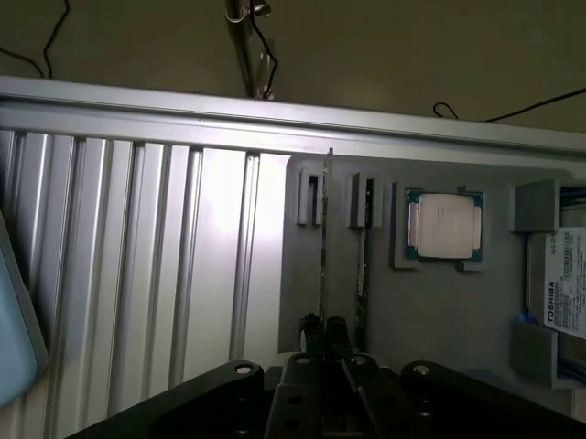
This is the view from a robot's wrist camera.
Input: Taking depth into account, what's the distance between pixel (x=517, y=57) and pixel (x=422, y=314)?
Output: 1.270 m.
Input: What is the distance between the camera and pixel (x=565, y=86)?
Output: 1.159 m.
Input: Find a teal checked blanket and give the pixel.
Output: I'd need a view that shows the teal checked blanket, and this one doesn't.
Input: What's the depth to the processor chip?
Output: 0.235 m.
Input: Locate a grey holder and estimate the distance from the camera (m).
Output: (x=439, y=320), 0.245 m
